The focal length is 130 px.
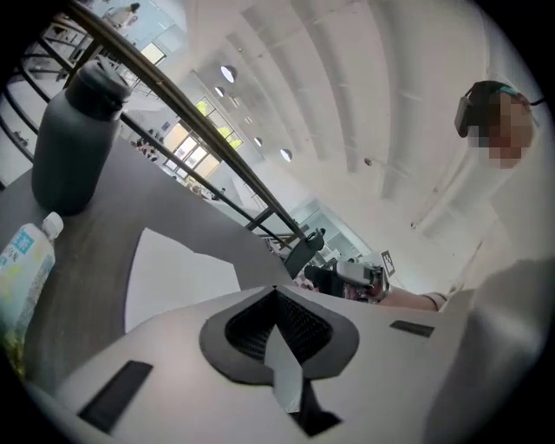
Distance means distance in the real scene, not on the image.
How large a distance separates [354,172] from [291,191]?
2.425m

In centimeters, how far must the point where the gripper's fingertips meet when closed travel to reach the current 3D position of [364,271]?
16.4

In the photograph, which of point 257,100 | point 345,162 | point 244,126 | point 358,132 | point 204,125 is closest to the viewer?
point 204,125

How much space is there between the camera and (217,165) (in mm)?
6620

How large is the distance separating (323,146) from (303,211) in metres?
2.585

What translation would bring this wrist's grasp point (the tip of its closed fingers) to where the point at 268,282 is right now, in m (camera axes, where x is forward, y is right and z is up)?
(0.454, -0.040, -0.228)

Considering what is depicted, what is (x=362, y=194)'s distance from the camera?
11.725 feet

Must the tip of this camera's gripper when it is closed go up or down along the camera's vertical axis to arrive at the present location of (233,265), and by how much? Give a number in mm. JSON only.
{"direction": "down", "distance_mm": 107}

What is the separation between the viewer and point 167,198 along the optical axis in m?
0.356

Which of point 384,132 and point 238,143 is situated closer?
point 384,132

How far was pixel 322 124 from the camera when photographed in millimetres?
3395

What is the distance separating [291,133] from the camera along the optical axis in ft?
16.236

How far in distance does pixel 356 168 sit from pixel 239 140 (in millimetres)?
6045

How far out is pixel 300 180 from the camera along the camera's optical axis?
5013mm

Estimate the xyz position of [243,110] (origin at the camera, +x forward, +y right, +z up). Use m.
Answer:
(4.949, -1.511, 5.211)

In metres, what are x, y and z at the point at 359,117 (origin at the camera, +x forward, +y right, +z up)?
(2.223, 1.941, 2.401)

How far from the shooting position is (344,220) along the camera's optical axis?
356.8 centimetres

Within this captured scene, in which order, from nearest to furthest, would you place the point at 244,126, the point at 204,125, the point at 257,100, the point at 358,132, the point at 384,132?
the point at 204,125, the point at 384,132, the point at 358,132, the point at 257,100, the point at 244,126

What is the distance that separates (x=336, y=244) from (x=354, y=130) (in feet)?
12.730

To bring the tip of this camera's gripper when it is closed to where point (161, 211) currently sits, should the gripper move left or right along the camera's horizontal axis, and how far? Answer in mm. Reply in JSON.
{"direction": "left", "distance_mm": 332}

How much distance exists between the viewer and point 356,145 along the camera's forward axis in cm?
295.9

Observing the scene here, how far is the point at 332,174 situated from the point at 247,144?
4976mm

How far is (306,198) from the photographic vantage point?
15.495 ft

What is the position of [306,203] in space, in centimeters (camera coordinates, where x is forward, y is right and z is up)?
(478.4, 116.7, 66.9)

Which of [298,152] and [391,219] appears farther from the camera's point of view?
[298,152]

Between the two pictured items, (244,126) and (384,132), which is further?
(244,126)

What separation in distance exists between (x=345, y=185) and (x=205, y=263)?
4.668m
